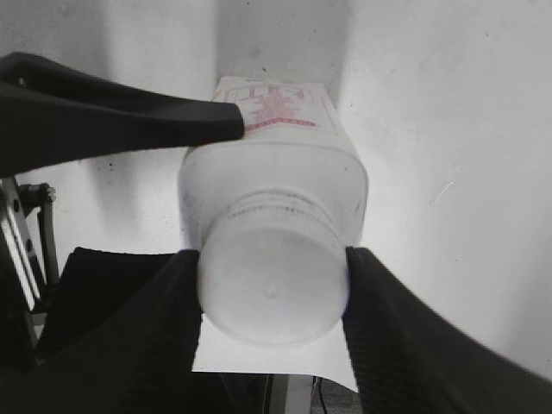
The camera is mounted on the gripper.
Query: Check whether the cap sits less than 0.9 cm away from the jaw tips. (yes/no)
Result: no
